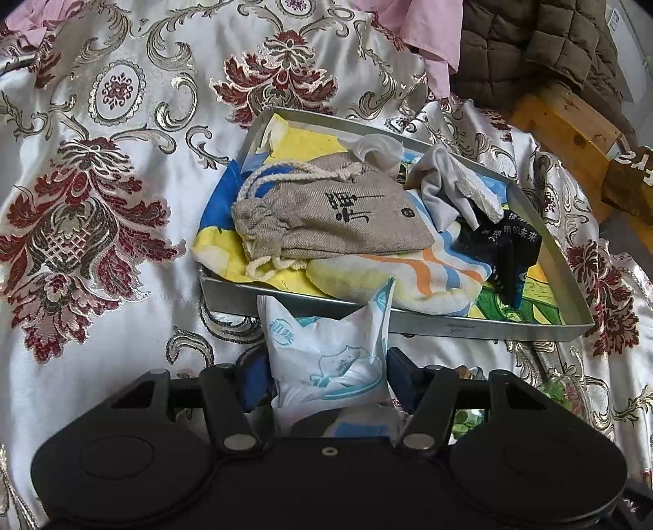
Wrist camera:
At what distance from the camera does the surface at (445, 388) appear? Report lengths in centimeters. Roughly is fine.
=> I'd say 9 cm.
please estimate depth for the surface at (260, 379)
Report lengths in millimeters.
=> Depth: 119 mm.
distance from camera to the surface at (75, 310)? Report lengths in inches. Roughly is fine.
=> Its depth is about 5 in.
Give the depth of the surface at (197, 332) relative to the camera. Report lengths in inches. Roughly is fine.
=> I'd say 7 in.
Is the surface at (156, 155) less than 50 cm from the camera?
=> Yes.
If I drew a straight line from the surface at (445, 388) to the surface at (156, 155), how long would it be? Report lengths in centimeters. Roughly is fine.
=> approx 28 cm
